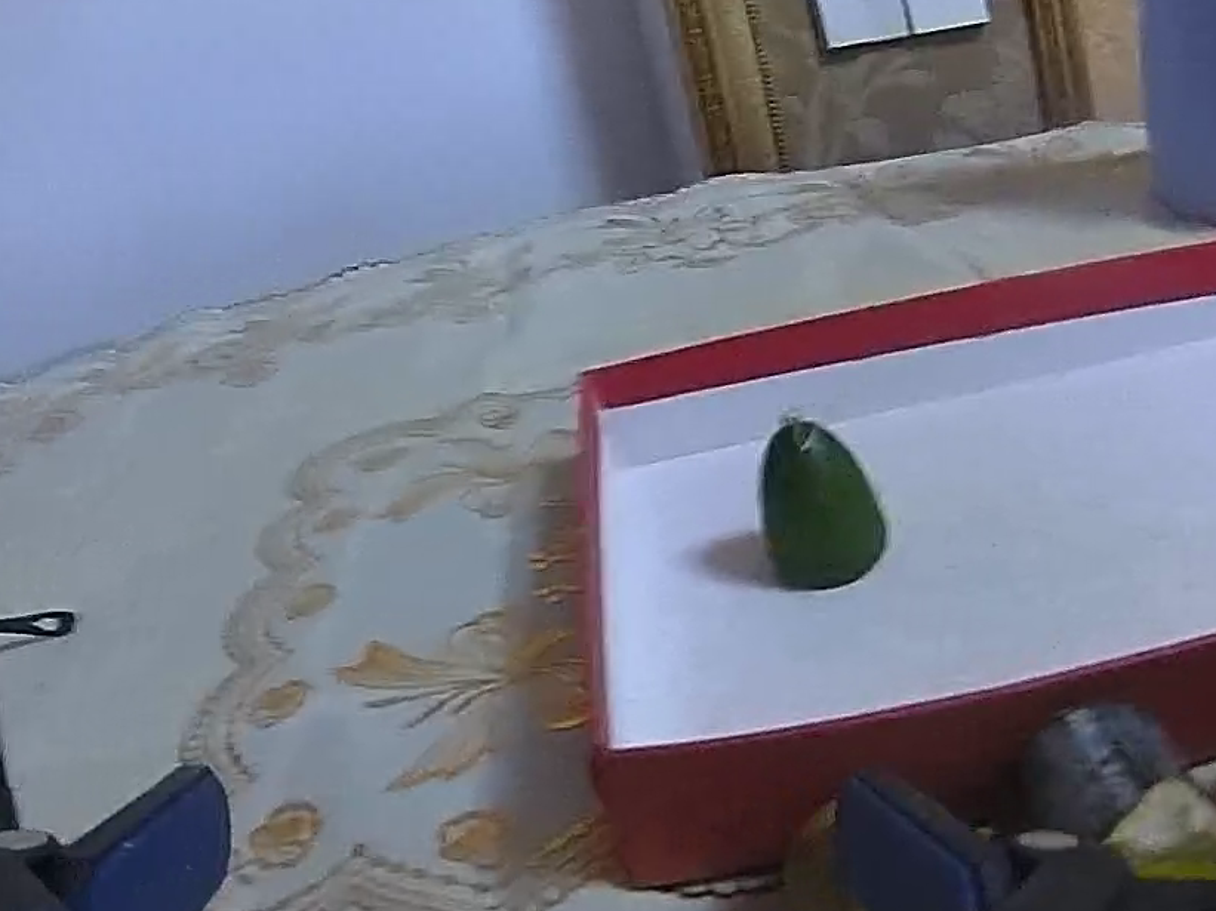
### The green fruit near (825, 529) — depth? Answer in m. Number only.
0.258

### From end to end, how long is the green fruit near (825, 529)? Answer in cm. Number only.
4.3

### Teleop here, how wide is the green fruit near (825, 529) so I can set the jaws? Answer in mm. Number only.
28

